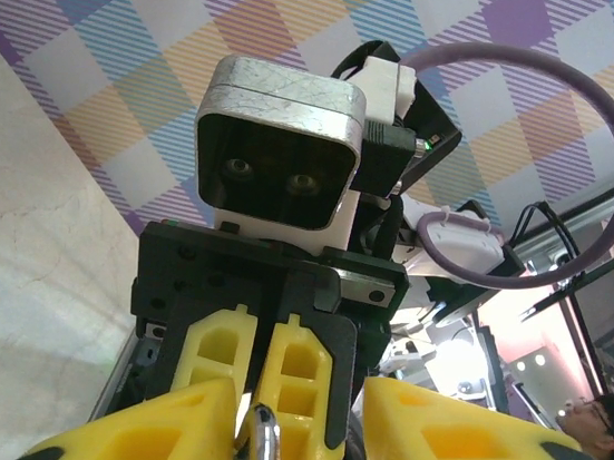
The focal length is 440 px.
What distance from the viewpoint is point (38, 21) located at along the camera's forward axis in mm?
600

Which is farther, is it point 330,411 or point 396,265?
point 396,265

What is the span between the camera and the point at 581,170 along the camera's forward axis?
754mm

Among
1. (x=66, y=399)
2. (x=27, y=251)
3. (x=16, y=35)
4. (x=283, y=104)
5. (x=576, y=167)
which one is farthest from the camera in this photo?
(x=576, y=167)

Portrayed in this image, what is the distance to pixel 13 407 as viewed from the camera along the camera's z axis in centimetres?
31.1

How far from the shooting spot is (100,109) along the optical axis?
647 millimetres

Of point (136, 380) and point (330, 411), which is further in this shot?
point (136, 380)

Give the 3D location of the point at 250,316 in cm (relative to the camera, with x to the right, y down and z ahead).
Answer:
(-1.7, 2.7, 13.3)

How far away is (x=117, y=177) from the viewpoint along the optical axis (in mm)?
683

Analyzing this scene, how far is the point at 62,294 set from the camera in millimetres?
423

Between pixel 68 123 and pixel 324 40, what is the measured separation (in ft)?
1.32

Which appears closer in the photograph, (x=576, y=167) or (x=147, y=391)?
(x=147, y=391)

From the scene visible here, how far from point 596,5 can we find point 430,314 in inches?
21.52

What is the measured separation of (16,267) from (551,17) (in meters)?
0.77

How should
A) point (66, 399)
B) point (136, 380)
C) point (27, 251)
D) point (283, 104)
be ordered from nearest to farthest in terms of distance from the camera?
point (283, 104), point (66, 399), point (27, 251), point (136, 380)

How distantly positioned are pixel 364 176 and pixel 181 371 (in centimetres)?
7.6

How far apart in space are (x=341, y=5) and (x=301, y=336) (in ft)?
2.02

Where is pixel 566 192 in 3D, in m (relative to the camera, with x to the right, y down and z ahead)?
(0.450, -0.066, 0.766)

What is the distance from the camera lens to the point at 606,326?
3829 mm

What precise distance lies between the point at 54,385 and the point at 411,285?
0.36 meters

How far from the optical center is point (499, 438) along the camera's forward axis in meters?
0.07

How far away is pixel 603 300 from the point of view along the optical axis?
3.74 metres

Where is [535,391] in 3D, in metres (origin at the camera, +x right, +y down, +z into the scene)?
(1.976, 1.398, 3.784)
